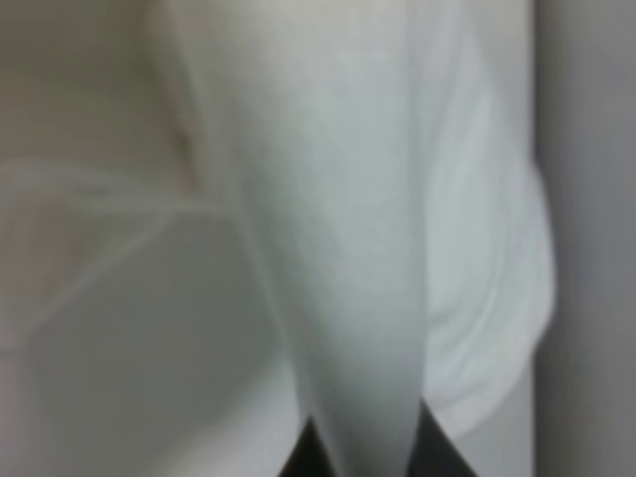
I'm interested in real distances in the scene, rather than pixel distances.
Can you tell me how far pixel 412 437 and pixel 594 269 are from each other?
228mm

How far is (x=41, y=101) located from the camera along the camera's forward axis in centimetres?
16.1

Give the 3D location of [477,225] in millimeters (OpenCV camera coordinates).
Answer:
(62, -5, 282)

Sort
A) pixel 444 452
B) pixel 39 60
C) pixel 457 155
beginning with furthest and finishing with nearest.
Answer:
1. pixel 457 155
2. pixel 39 60
3. pixel 444 452

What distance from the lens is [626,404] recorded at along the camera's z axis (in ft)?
1.037

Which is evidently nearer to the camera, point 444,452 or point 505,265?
point 444,452

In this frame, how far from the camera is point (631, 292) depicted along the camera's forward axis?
290mm

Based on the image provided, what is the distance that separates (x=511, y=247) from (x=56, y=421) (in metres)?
0.192

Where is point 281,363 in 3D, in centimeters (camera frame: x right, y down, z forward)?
(-1.1, 3.8, 22.2)

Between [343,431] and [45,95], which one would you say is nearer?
[343,431]

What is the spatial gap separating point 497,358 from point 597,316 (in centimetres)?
4.6

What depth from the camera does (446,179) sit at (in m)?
0.266

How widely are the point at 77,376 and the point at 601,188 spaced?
205mm

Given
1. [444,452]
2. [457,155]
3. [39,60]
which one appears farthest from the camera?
[457,155]

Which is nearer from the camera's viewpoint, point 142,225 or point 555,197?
point 142,225

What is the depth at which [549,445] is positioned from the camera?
0.368 m

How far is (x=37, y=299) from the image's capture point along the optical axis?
17.0cm

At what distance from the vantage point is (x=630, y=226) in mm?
279

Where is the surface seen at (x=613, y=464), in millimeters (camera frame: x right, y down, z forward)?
(137, 104, 337)

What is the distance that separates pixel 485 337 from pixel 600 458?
0.327 feet

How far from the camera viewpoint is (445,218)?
0.884 feet

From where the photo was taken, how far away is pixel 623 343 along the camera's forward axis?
0.997 feet

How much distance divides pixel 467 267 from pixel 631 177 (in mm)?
68
